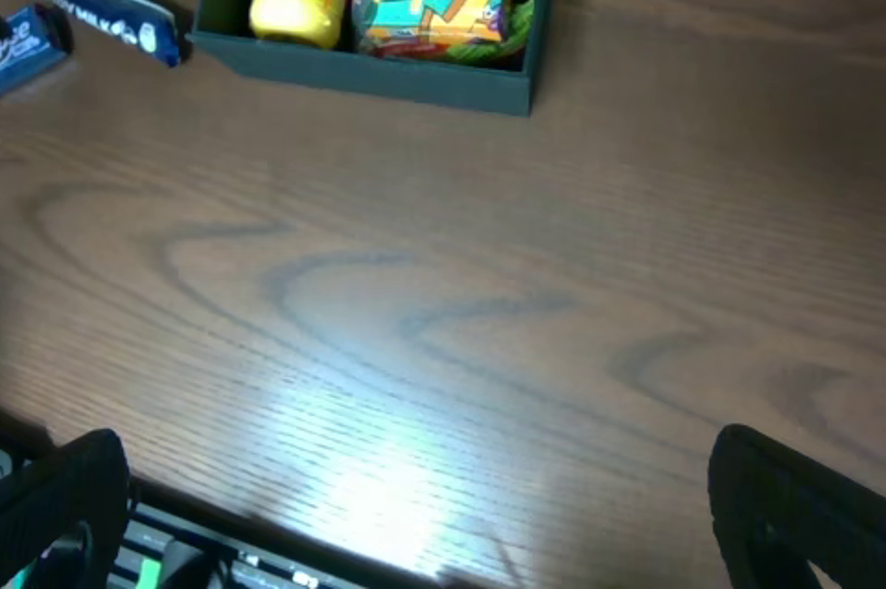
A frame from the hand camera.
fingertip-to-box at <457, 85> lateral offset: Right: 26 mm
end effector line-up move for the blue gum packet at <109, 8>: Left: 211 mm, then up: 56 mm
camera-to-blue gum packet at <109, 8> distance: 412 mm
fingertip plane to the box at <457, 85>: 286 mm
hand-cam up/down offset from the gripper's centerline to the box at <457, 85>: Up: 17 mm
